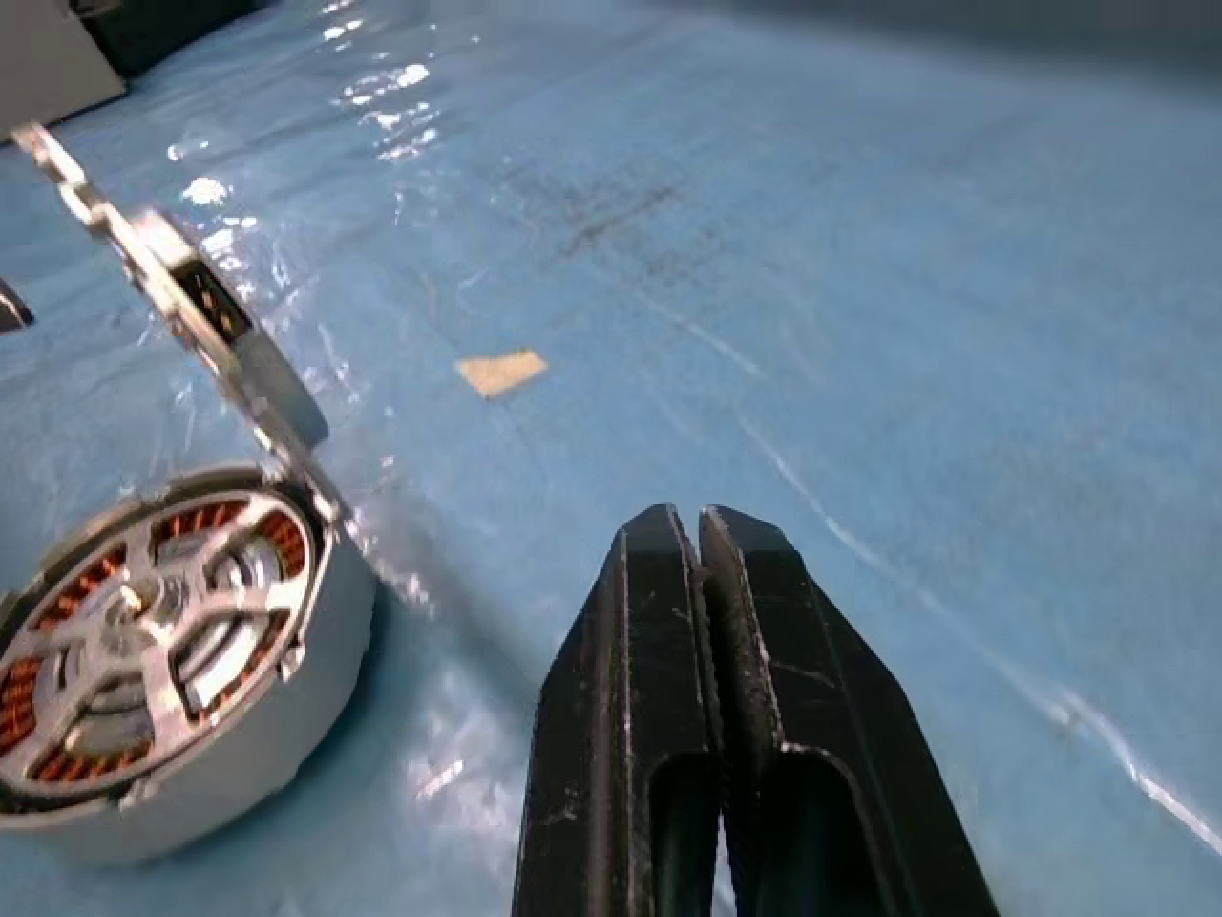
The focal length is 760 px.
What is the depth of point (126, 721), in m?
0.162
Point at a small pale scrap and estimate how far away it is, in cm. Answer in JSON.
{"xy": [501, 373], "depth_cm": 26.3}
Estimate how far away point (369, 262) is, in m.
0.353
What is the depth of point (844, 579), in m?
0.177
